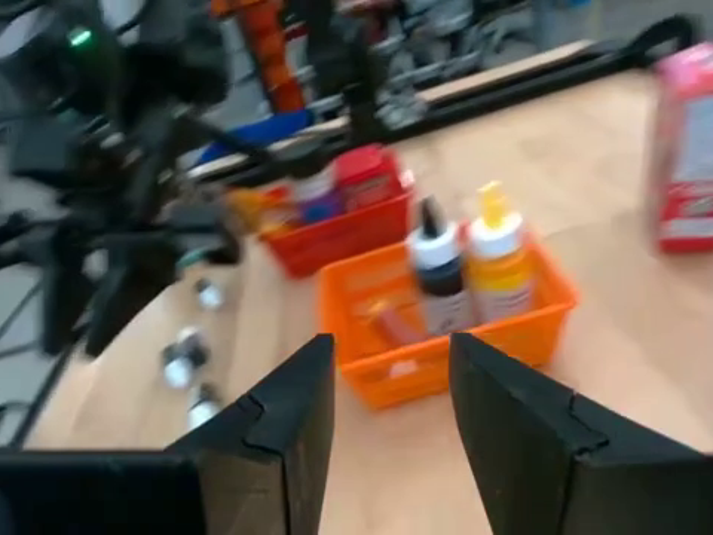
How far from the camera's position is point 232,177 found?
70.7 cm

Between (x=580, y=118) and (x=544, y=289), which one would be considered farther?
(x=580, y=118)

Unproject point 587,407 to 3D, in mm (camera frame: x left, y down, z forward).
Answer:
(-34, 20, 70)

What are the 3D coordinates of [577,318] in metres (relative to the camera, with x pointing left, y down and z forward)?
(-0.154, 0.036, 0.338)

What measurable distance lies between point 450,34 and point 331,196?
2046mm

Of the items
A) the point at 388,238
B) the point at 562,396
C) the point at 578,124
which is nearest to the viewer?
the point at 562,396

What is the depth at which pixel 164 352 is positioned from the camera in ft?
1.340

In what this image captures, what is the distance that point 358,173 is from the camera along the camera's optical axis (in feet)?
1.418

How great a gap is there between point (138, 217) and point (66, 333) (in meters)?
0.089

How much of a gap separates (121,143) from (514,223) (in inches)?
9.62

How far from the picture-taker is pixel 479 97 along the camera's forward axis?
2.250ft

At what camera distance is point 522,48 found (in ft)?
10.873

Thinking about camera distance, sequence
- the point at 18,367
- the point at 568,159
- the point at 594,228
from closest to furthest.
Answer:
the point at 594,228, the point at 568,159, the point at 18,367

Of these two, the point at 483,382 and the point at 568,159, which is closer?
the point at 483,382

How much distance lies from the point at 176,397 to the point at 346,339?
0.156 metres

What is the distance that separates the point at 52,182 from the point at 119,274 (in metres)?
0.067

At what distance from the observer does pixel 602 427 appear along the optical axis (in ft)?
0.210

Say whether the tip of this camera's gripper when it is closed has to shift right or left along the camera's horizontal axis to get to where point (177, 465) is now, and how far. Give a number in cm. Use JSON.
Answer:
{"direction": "left", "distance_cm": 2.1}

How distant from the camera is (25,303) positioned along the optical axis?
2569 mm

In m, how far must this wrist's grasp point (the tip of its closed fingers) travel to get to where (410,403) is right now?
0.224

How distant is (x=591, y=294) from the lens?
35.2cm

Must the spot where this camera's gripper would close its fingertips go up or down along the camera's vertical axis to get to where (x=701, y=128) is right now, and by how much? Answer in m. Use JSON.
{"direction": "up", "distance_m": 0.105}

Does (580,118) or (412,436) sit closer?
(412,436)

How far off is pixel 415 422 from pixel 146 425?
0.698 ft

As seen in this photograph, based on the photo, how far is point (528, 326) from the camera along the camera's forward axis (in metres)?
0.279

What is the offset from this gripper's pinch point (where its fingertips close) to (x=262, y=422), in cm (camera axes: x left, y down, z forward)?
(2.1, 0.2, -4.5)

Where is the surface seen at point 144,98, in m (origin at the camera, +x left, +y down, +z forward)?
(0.159, -0.127, 0.356)
